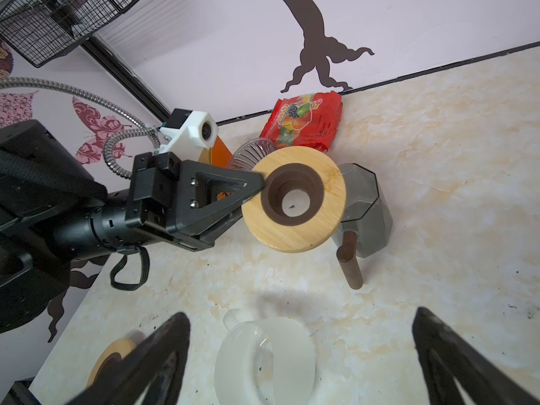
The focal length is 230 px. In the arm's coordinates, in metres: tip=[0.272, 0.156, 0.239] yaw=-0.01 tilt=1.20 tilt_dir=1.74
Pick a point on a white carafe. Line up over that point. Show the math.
White carafe: pixel (266, 358)
Spot straight below the gripper: (384, 366)
Error right in the picture ≈ -0.153 m
Error up in the picture ≈ 0.014 m
Picture right, in the arm's axes = (cos(yaw), sin(yaw)) = (cos(-0.01), sin(-0.01)) = (1.000, -0.010)
Picture up, in the arm's axes = (-sin(yaw), cos(yaw)) = (0.010, 1.000)
Move = error right · picture right + error up · picture up = -0.153 · (1.000, -0.010) + 0.014 · (0.010, 1.000) = (-0.153, 0.016) m
Goal = tip + move = (0.272, 0.156) + (-0.153, 0.016) = (0.119, 0.172) m
Distance to move = √((-0.153)² + 0.016²) = 0.154 m
Already lined up (within 0.02 m)? 0.154 ≥ 0.02, so no
